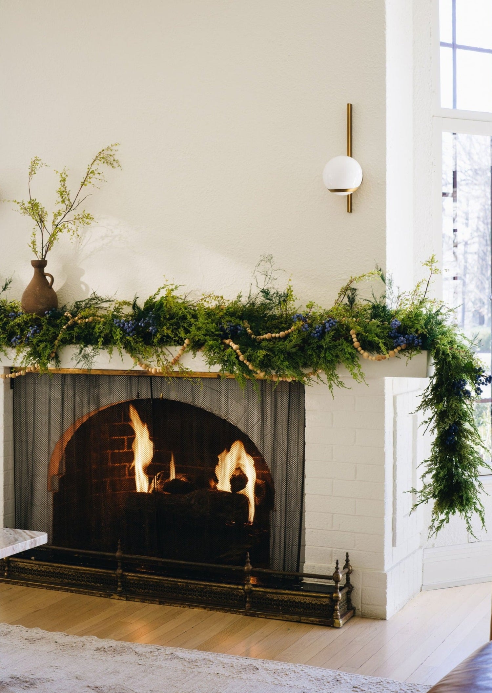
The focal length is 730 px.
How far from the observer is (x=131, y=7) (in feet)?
12.9

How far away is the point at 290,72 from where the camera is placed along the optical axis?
361 cm

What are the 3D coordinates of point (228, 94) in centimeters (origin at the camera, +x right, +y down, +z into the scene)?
(-9, -129, 373)

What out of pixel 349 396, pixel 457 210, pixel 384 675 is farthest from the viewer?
pixel 457 210

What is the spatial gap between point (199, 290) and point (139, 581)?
5.05 ft

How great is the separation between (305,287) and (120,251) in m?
1.07

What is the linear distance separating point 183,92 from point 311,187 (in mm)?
891

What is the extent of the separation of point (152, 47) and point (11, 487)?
2.61 meters

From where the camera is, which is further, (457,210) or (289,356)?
(457,210)

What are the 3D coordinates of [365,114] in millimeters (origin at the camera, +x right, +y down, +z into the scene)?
(572, -1107, 3479)

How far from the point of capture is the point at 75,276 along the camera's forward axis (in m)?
4.09

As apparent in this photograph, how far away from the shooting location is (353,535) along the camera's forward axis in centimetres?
354

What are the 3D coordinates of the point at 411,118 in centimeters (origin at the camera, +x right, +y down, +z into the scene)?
(91, -125, 401)

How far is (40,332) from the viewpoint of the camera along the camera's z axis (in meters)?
3.92

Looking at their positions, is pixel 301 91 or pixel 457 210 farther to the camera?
pixel 457 210

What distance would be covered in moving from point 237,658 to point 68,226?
8.01 feet

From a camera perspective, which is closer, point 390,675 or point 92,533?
point 390,675

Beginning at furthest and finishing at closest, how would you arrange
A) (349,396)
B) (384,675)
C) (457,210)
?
(457,210) → (349,396) → (384,675)

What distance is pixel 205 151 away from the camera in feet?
12.4

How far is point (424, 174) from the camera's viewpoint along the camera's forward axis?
4094 mm

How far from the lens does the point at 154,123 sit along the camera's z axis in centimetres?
390

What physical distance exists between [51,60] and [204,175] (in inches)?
47.5

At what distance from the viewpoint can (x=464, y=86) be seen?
420cm
